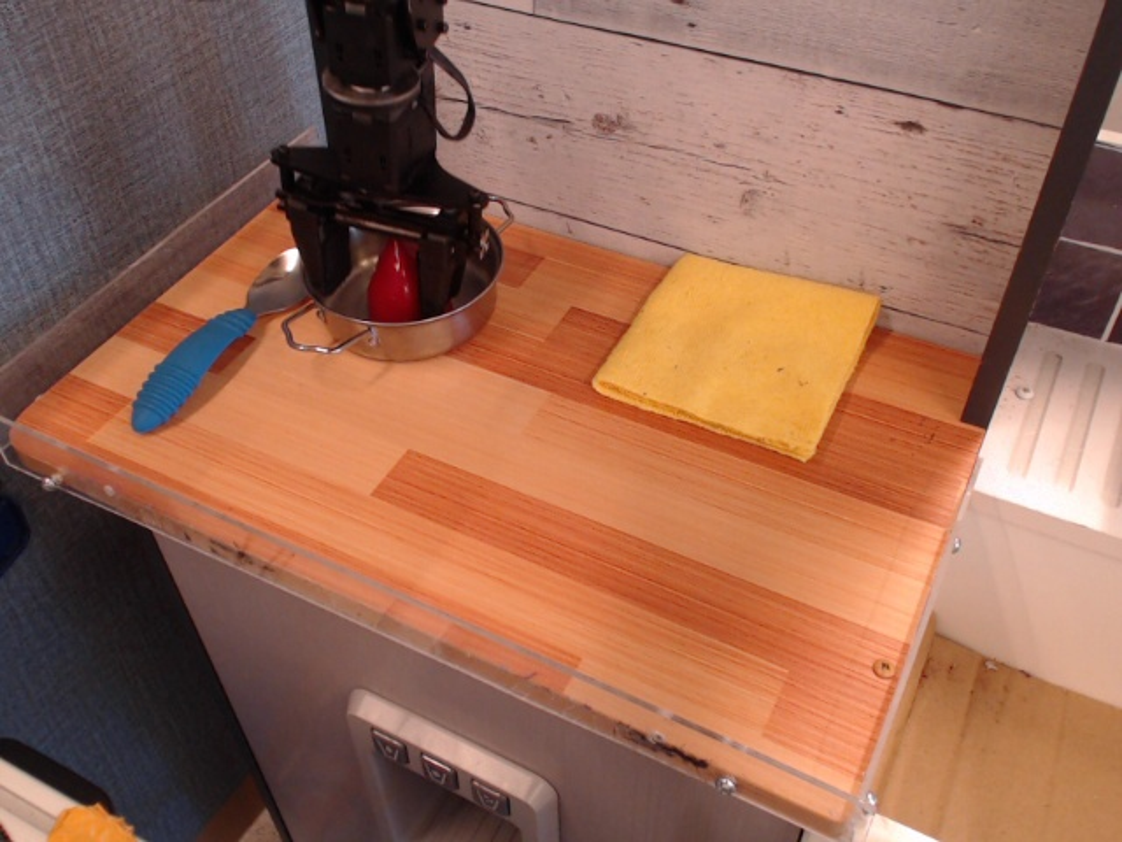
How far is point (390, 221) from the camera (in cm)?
47.7
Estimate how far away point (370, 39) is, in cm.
41.2
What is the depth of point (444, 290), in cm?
48.3
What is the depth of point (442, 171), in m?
0.473
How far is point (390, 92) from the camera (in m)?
0.427
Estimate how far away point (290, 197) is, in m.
0.478
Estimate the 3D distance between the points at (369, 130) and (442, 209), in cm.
4.9
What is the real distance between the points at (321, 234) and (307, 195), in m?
0.019
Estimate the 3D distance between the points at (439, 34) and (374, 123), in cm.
4.7
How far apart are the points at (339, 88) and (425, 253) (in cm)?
7.8
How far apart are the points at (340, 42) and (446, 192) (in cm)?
7.5
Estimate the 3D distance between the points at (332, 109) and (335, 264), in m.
0.090
